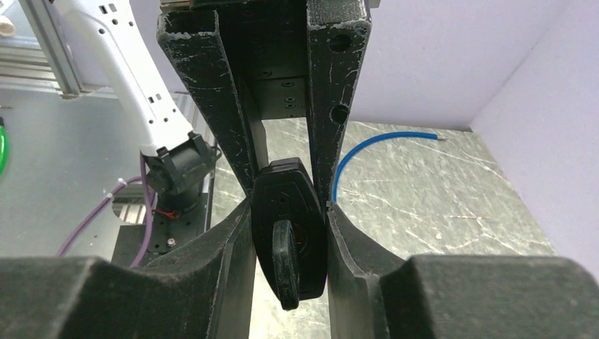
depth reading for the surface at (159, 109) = 38.5 centimetres
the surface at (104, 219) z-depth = 47.8 centimetres
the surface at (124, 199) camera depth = 50.4 centimetres
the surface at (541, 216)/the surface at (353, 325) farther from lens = the surface at (541, 216)
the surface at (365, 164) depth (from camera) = 68.7 centimetres
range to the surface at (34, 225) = 45.0 centimetres
